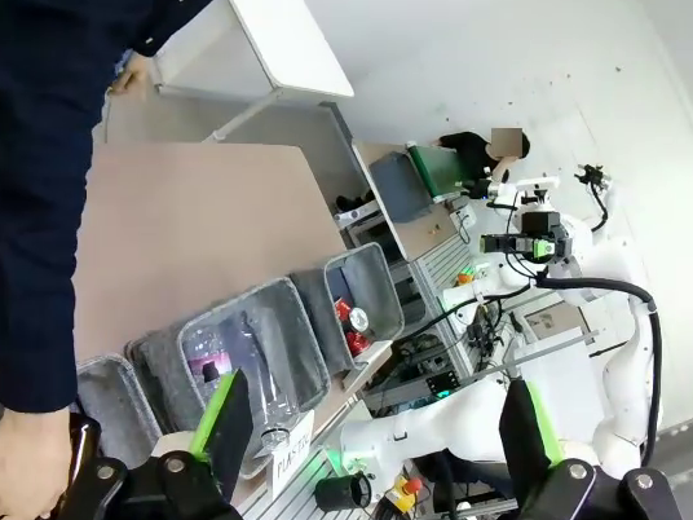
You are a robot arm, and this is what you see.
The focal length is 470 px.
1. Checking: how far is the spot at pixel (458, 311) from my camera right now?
2195 millimeters.
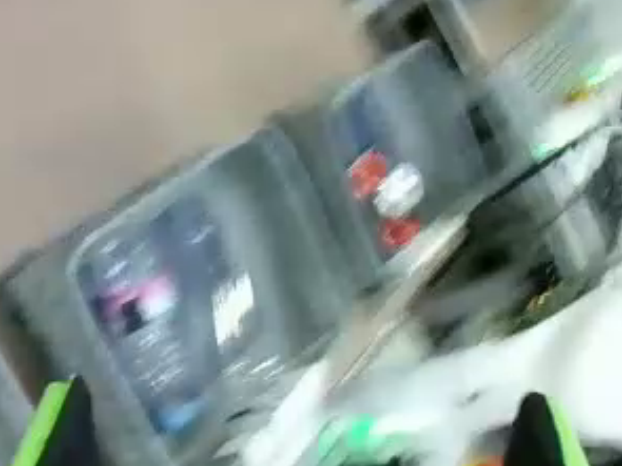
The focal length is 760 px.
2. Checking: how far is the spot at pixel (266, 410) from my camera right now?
670 millimeters.
